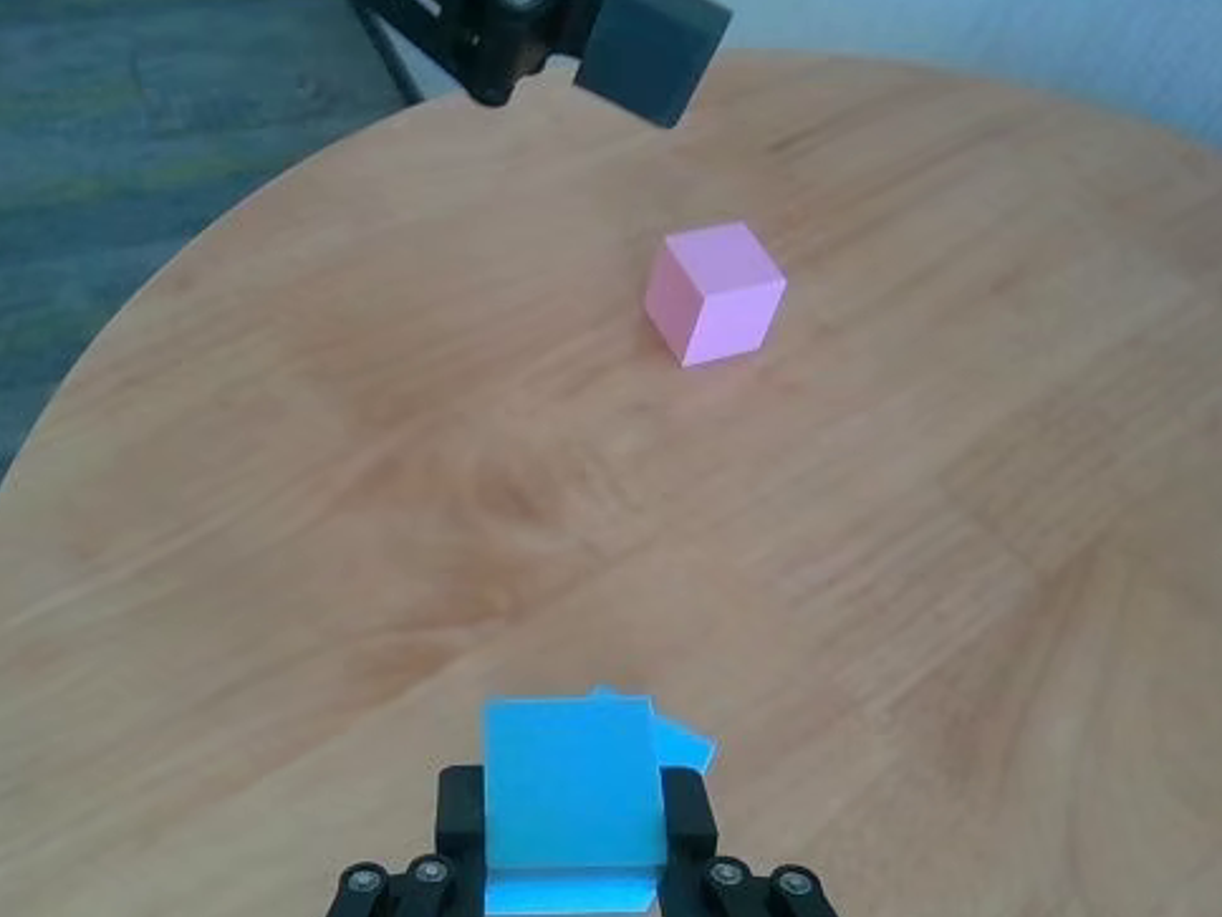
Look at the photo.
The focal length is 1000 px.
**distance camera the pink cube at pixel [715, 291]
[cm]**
30.6 cm

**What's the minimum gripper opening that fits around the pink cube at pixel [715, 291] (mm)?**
45 mm

